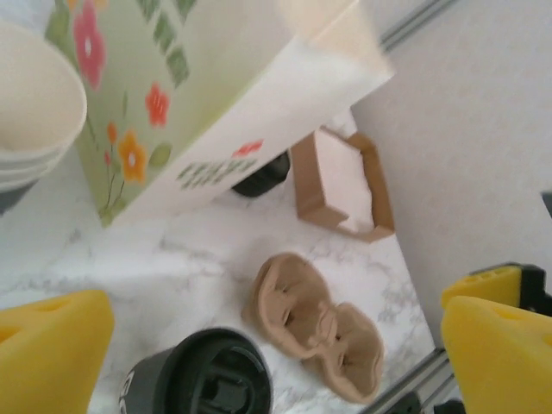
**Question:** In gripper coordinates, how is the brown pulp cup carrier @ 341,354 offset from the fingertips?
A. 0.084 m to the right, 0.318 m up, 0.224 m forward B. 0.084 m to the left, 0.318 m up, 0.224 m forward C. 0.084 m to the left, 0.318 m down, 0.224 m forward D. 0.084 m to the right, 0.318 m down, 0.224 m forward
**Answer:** D. 0.084 m to the right, 0.318 m down, 0.224 m forward

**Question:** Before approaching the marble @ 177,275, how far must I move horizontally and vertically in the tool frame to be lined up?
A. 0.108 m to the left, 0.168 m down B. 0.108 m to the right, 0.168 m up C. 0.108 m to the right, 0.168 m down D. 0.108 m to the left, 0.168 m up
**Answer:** A. 0.108 m to the left, 0.168 m down

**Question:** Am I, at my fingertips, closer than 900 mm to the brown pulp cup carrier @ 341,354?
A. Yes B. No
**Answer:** A. Yes

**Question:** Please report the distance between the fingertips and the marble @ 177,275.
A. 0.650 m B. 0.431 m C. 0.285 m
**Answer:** C. 0.285 m

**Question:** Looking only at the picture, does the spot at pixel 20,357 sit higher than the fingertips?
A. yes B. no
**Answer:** B. no

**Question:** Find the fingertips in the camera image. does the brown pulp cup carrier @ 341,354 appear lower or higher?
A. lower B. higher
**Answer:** A. lower

